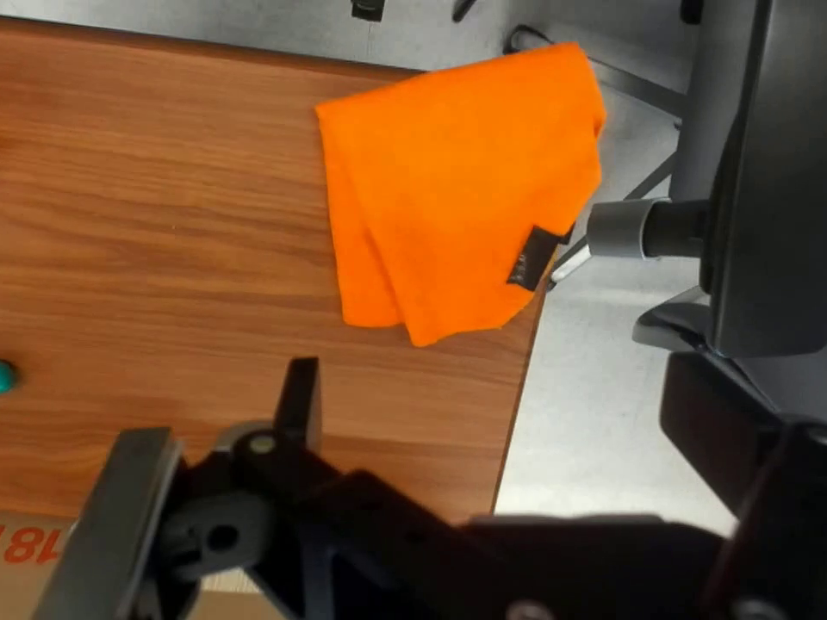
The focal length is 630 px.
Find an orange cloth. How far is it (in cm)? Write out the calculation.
Location: (463, 164)
Edge pixels: (331, 230), (600, 170)
Apparent size = sqrt((600 - 331)^2 + (230 - 170)^2) = 276 px
Actual size: about 16.6 cm
Depth = focal length * actual size / apparent size = 630 * 16.6 / 276 = 37.9 cm
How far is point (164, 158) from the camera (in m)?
0.382
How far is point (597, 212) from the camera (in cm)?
64.1
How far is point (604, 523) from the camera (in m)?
0.098
